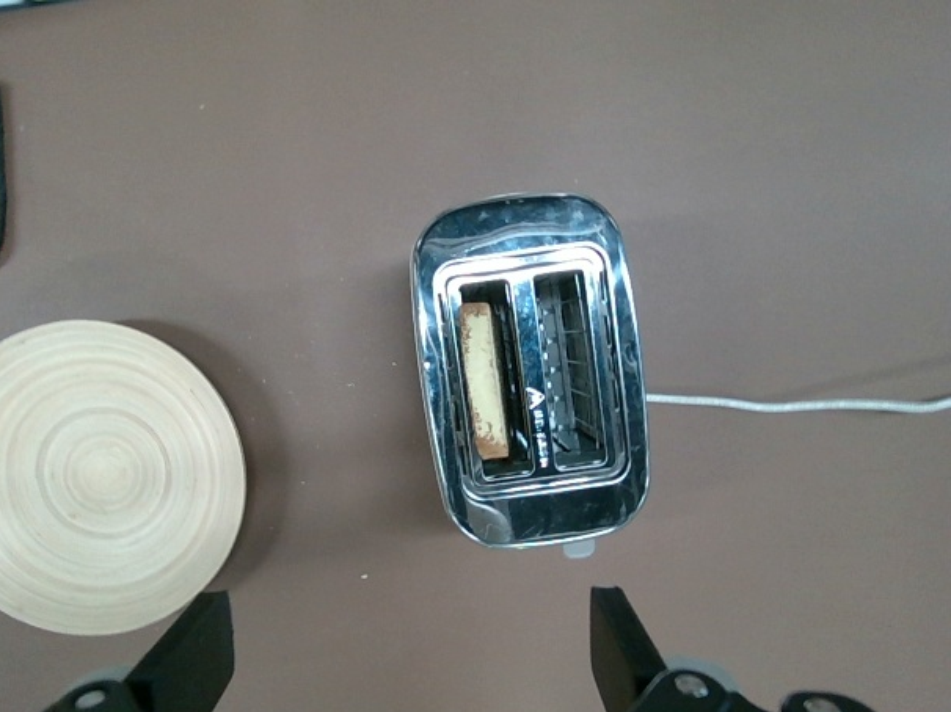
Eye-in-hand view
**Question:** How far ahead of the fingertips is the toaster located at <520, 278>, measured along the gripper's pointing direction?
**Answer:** The toaster located at <520, 278> is 0.266 m ahead.

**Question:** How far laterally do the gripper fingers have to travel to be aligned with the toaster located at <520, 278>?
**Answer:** It's 0.060 m right.

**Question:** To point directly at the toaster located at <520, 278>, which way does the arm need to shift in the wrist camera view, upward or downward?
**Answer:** Up, in its own frame.

